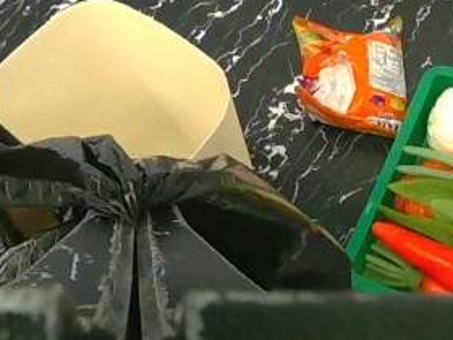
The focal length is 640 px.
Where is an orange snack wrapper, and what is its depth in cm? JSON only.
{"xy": [353, 72], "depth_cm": 68.6}
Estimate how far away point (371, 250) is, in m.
0.587
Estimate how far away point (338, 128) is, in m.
0.709
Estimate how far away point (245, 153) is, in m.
0.530
